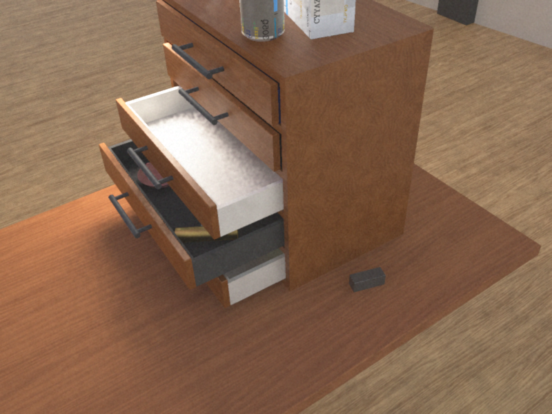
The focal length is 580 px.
- Which of these two is further from the camera: the spot at pixel (x=112, y=372), the spot at pixel (x=116, y=221)?
- The spot at pixel (x=116, y=221)
- I want the one farther from the camera, the spot at pixel (x=535, y=272) or the block at (x=367, y=279).
- The spot at pixel (x=535, y=272)
- How much farther away does the spot at pixel (x=424, y=136) sit than the spot at pixel (x=292, y=248)?
- Roughly 71.9 inches
- Can you measure the spot at pixel (x=116, y=221) to the block at (x=367, y=279)?
- Roughly 21.7 inches
- what is distance of the spot at pixel (x=515, y=184) to the camera
- Roughly 99.3 inches
- What's the range from the camera to the spot at pixel (x=128, y=196)?
- Roughly 43.5 inches
- If you measured straight from the spot at pixel (x=424, y=136) to the spot at pixel (x=515, y=184) with a ruler, what would you get?
- Roughly 20.1 inches
